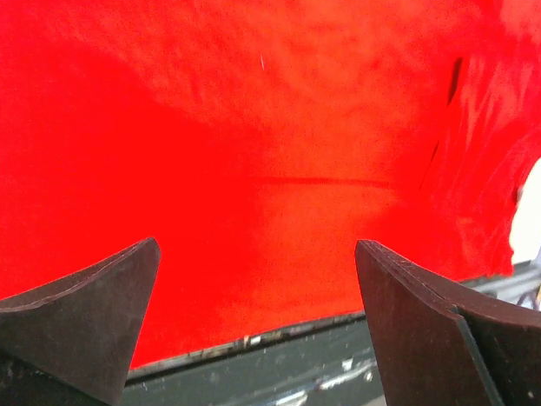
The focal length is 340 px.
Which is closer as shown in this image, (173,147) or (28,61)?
(28,61)

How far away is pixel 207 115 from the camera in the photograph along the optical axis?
0.215 metres

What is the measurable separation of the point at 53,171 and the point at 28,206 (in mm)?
22

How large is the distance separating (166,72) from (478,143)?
362 mm

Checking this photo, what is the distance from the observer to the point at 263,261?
26.8 centimetres

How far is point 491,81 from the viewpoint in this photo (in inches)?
14.67

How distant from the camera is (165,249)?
221 millimetres

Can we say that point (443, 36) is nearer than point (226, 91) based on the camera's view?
No

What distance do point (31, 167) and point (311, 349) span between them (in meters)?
0.281

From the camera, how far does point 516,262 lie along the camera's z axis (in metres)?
0.561

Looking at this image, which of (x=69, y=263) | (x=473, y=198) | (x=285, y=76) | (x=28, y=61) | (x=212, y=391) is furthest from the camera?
(x=473, y=198)

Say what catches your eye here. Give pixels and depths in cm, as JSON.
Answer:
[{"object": "table", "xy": [280, 359], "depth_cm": 31.4}]

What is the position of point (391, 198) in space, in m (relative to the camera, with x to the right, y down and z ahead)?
(0.119, -0.004, 0.334)

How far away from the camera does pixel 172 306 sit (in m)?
0.234

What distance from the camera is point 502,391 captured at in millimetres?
60

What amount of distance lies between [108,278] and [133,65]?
131 mm

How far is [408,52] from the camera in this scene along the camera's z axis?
295 millimetres

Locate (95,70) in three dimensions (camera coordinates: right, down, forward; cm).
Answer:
(-9.1, -6.9, 17.7)
